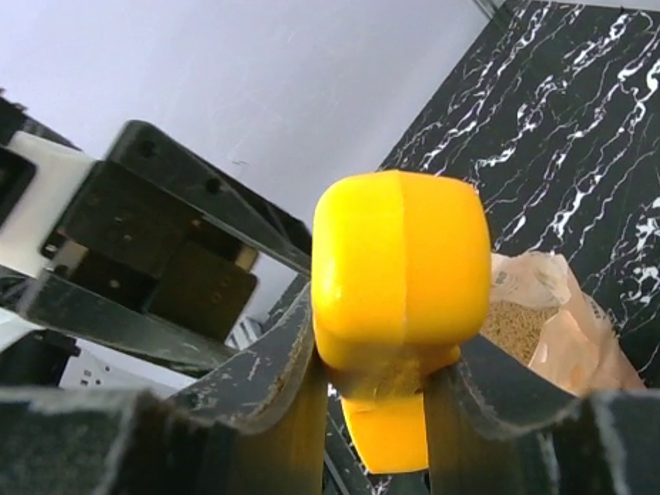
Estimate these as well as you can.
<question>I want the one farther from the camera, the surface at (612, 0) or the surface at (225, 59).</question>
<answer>the surface at (225, 59)</answer>
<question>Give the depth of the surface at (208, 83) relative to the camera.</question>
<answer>34.1 in</answer>
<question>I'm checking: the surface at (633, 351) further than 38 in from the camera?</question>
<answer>no</answer>
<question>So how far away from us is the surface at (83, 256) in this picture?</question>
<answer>10.3 in</answer>
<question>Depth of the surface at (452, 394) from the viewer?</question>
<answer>3.2 in</answer>
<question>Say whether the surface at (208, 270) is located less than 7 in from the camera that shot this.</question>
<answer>no</answer>
